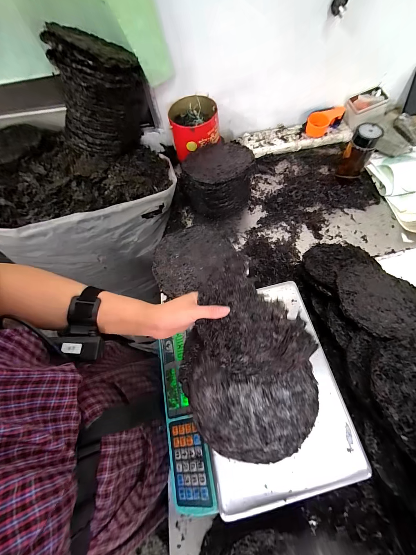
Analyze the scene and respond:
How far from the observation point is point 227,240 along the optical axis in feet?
1.925

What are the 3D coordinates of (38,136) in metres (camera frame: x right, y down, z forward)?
(-0.558, -0.473, 0.808)

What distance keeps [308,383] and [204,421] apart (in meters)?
0.178

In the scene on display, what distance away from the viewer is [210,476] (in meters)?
0.379

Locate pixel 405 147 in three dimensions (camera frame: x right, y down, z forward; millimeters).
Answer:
(708, -464, 753)

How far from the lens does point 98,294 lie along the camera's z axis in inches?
13.61

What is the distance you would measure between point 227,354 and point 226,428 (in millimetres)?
113

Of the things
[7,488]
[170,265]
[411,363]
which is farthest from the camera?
[170,265]

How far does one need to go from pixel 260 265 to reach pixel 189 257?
22.4 centimetres

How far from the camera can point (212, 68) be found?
3.056 ft

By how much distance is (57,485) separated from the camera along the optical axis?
217 millimetres

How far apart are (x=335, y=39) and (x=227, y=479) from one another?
1.178 m

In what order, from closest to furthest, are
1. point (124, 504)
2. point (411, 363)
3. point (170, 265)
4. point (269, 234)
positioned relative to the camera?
point (124, 504) < point (411, 363) < point (170, 265) < point (269, 234)

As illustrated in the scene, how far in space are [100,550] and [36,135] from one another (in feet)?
3.422

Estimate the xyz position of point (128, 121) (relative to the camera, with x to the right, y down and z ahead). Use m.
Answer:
(-0.227, -0.458, 0.687)

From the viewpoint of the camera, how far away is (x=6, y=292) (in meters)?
0.295

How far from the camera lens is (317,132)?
83.9 centimetres

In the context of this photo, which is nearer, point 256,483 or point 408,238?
point 256,483

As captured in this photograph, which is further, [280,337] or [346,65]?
[346,65]

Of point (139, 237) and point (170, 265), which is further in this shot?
point (139, 237)

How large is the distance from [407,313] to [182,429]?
520 mm

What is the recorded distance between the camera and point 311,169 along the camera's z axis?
822mm

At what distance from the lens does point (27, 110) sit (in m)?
0.809
